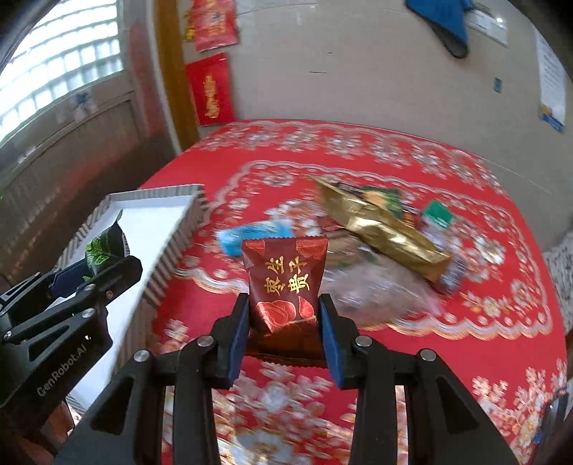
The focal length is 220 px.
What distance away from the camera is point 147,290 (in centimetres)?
18.1

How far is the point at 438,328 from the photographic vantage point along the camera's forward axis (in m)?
0.165

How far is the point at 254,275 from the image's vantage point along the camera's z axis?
0.114 meters

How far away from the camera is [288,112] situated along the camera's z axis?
600 mm

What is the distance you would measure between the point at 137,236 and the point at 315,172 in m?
0.307

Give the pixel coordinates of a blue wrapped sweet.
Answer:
(251, 234)

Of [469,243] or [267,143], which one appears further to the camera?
[267,143]

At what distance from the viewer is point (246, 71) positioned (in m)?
0.526

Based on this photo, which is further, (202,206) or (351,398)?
(202,206)

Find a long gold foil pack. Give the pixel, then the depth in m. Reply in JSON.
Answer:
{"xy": [383, 229], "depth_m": 0.195}

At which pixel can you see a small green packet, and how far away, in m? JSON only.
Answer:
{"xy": [437, 215], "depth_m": 0.248}

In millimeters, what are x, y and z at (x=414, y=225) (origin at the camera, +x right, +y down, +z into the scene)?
(153, -18, 227)

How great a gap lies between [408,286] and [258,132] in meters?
0.519

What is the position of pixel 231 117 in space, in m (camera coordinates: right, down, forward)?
(-0.176, -0.413, 0.641)

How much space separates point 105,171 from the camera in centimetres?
44.9

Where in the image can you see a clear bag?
(380,290)

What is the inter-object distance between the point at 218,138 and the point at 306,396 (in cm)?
59.4

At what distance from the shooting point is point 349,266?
0.193 meters

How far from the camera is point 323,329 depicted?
95 mm

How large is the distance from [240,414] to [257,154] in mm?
433

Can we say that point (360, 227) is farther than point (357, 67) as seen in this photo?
No
